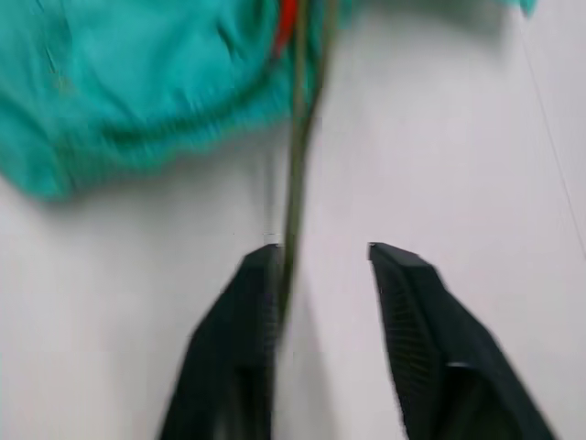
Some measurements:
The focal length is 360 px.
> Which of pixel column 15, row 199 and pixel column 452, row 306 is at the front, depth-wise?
pixel column 452, row 306
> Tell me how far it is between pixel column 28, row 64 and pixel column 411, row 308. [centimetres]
about 14.9cm
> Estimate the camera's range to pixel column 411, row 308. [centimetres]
about 6.9cm
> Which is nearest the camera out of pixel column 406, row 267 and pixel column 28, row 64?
pixel column 406, row 267
